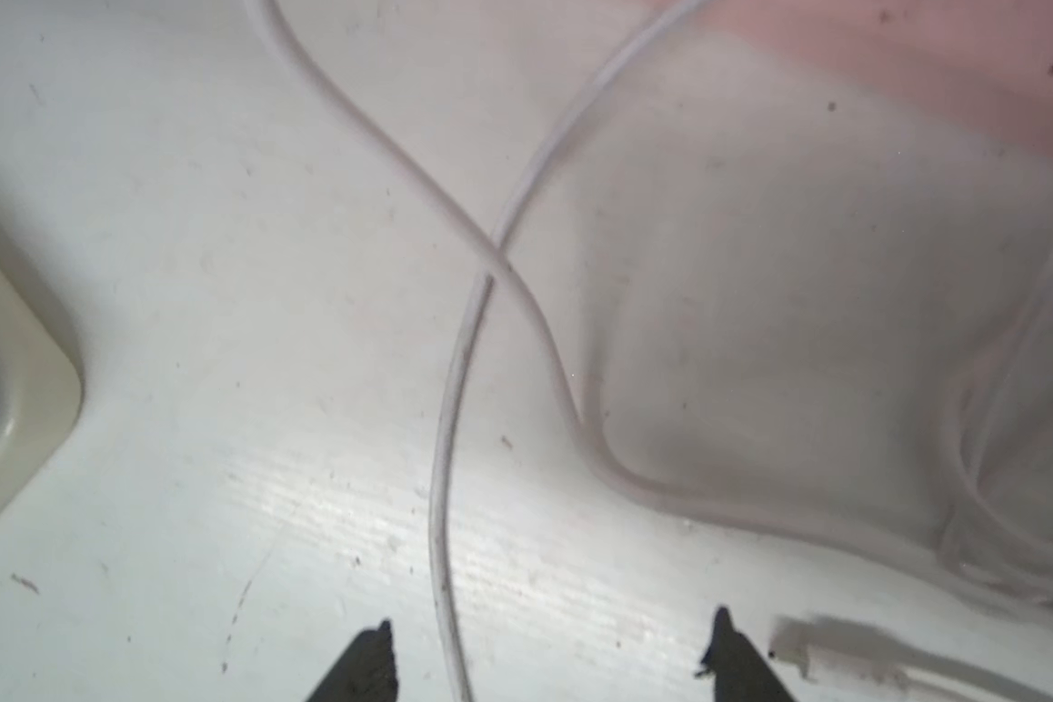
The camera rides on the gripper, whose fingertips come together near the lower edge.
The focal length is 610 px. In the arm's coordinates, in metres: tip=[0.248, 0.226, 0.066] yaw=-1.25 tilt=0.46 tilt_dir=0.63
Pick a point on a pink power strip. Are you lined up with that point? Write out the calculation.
Pink power strip: at (1013, 17)
Going straight down, the gripper lands at: (582, 526)
Gap right in the picture: about 0.080 m
Gap up in the picture: about 0.102 m
Picture right, in the arm's axes = (cos(yaw), sin(yaw)) = (cos(-1.25), sin(-1.25)) = (0.315, -0.949)
Picture up, in the arm's axes = (-sin(yaw), cos(yaw)) = (0.949, 0.315)
Move = gap right * picture right + gap up * picture up = 0.080 * (0.315, -0.949) + 0.102 * (0.949, 0.315) = (0.122, -0.044) m
Target = tip + move = (0.248, 0.226) + (0.122, -0.044) = (0.370, 0.182) m
Length of the move = sqrt(0.122^2 + (-0.044)^2) = 0.130 m
Lined up (within 0.02 m)? 0.130 >= 0.02, so no
